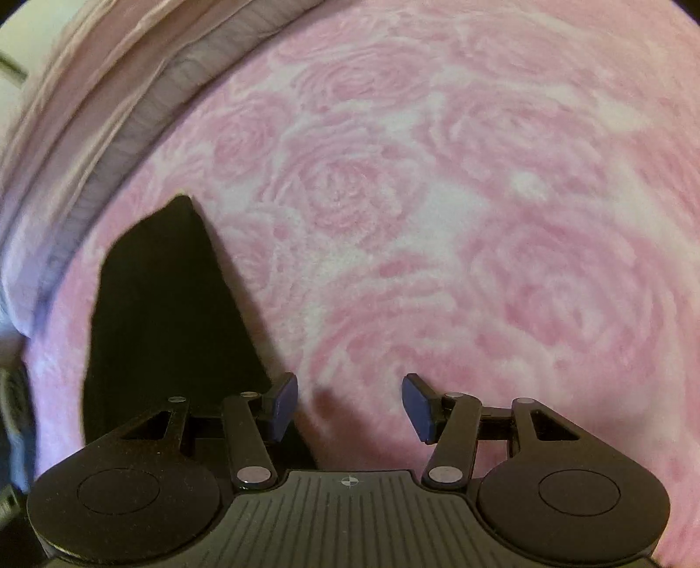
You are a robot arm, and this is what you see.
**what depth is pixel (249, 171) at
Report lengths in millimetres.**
approx. 282 millimetres

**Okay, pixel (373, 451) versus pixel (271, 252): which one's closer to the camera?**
pixel (373, 451)

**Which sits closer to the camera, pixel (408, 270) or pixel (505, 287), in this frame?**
pixel (505, 287)

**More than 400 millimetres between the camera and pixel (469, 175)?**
no

